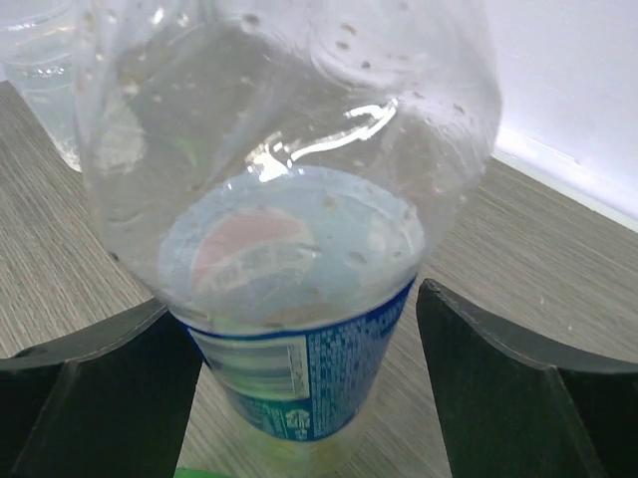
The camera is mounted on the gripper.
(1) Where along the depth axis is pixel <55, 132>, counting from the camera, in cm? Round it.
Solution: 29 centimetres
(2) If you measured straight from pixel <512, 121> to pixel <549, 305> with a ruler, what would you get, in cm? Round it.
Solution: 19 centimetres
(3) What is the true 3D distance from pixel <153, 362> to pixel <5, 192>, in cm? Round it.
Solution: 30 centimetres
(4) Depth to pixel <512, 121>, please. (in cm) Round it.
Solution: 35 centimetres
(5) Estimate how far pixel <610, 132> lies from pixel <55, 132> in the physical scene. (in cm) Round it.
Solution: 43 centimetres
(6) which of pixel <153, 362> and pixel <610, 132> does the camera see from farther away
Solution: Pixel <610, 132>
